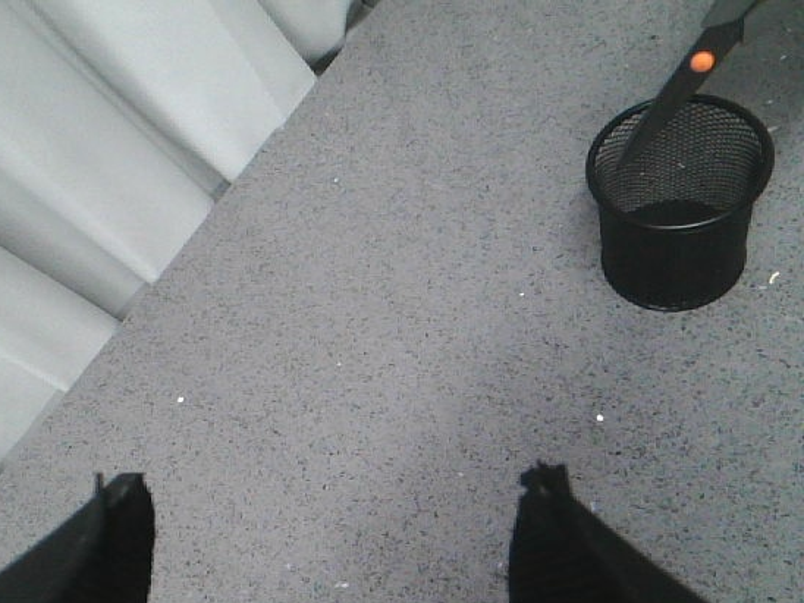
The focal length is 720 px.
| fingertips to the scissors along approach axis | 10 in |
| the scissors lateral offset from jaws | Right 7 in |
